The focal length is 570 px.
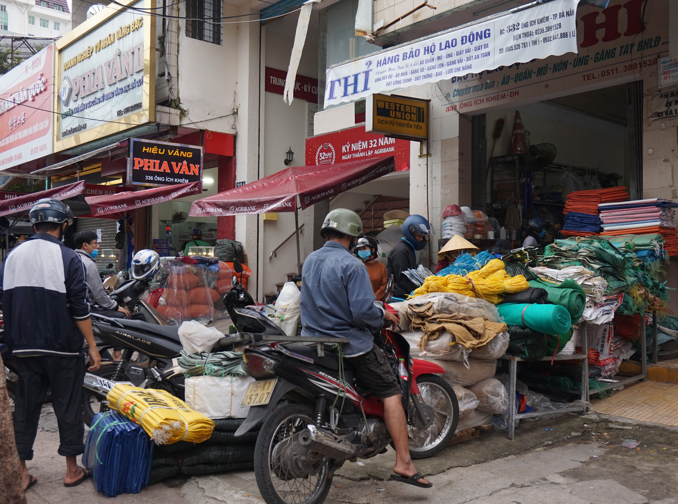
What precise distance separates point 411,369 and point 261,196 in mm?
4000

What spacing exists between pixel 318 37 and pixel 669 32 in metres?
9.46

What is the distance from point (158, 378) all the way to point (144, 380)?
35 cm

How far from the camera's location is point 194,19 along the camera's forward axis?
39.9ft

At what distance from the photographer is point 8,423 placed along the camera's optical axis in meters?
3.02

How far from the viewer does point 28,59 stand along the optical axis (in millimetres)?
18422

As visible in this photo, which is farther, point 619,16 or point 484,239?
point 484,239

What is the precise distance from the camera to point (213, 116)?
42.8ft

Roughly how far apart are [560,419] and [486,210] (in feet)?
16.5

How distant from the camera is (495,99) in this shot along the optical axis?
819 cm

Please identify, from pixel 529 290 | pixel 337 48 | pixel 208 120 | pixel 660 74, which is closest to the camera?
pixel 529 290

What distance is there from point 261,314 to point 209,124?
32.0 ft

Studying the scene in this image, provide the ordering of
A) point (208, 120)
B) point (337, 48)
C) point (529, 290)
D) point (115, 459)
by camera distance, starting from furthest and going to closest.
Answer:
point (208, 120)
point (337, 48)
point (529, 290)
point (115, 459)

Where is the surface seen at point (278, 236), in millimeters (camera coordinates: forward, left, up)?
(13508, 1437, 364)

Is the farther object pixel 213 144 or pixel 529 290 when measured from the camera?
pixel 213 144

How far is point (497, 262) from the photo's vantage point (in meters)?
5.48

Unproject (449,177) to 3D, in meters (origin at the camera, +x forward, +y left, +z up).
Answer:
(8.76, -1.70, 1.15)

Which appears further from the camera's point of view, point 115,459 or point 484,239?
point 484,239

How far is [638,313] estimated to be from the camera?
6.14 meters

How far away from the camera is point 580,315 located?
5012 millimetres

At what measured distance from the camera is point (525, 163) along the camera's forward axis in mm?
10109

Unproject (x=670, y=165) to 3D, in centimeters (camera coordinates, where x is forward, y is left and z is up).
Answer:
(653, -383, 100)

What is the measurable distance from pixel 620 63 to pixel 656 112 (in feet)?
2.51
